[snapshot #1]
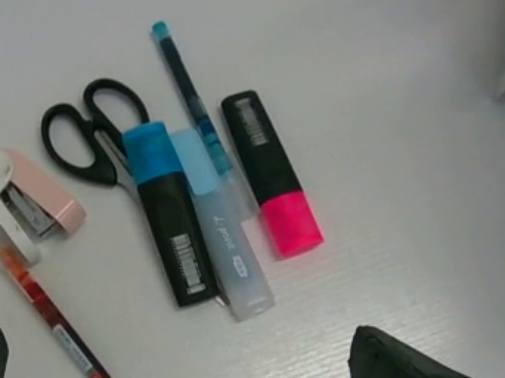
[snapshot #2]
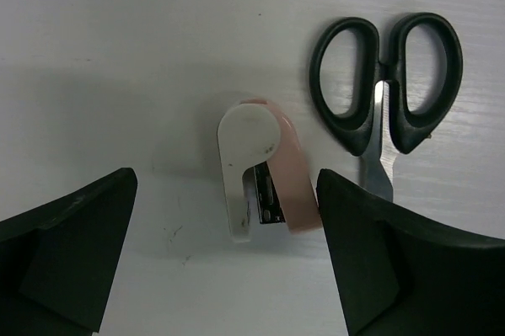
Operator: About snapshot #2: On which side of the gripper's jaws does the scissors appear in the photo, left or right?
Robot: Right.
